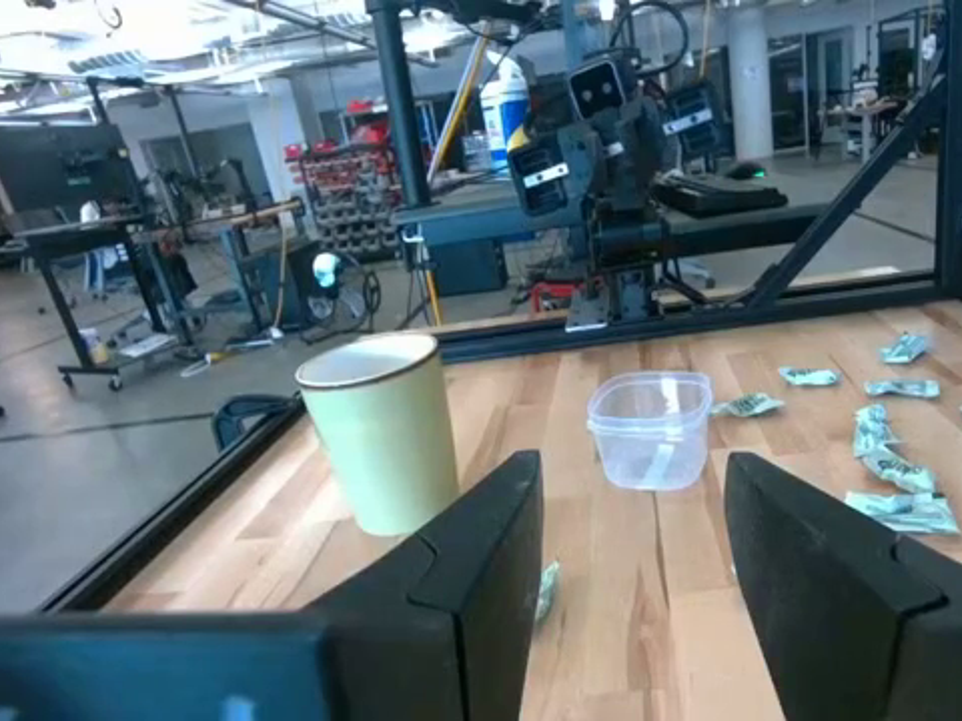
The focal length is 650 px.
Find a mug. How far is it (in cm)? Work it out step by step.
Pixel: (387, 429)
Edge pixels: (327, 457), (447, 412)
Size in pixels = sqrt((447 - 327)^2 + (457 - 412)^2) = 128 px
True size: about 8.0 cm
Depth = focal length * true size / size in pixels = 650 * 8.0 / 128 = 40.6 cm
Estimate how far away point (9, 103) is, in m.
3.45
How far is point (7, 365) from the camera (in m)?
3.58
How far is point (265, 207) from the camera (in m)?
3.71
